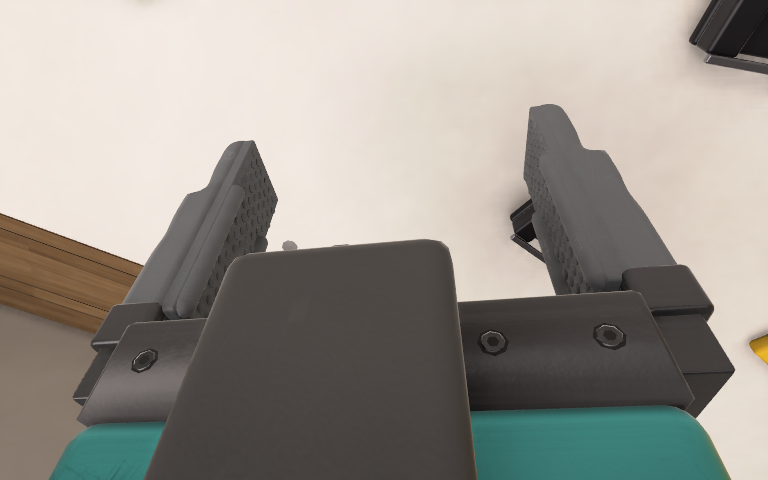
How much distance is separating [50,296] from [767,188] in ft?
6.717

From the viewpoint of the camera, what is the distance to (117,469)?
0.202 ft

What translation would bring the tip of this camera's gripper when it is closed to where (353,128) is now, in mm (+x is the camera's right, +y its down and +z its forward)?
(-20, -34, 89)

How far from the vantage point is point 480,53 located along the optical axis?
21.2cm

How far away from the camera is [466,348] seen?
0.068 meters

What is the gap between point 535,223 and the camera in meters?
0.134

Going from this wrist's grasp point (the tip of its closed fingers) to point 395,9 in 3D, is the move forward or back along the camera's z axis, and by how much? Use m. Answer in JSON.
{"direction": "forward", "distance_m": 0.047}

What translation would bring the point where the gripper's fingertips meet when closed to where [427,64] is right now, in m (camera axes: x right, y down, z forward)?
(0.020, -0.060, 0.062)

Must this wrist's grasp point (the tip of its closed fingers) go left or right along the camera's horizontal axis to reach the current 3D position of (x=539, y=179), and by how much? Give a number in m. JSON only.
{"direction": "right", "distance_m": 0.046}

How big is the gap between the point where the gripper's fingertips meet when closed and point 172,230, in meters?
0.077

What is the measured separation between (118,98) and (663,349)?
28.5cm

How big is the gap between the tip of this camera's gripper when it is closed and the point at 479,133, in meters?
0.103

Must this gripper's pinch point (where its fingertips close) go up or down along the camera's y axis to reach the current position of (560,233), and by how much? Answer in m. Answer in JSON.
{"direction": "down", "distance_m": 0.028}

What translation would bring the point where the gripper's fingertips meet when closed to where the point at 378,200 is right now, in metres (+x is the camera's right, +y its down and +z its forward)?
(-0.006, 0.005, 0.121)

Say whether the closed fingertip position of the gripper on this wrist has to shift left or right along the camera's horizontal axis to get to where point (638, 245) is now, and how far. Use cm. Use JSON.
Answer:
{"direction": "right", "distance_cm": 5.1}

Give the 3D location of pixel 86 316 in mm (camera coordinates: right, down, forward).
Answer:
(-1182, 304, 1687)

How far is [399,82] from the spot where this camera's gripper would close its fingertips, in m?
0.088

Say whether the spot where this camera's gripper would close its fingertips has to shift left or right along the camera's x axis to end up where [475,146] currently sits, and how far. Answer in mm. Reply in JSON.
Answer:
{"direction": "right", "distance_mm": 50}

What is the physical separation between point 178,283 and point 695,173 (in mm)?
273

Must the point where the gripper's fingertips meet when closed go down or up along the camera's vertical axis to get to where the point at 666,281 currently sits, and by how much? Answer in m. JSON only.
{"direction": "down", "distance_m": 0.038}
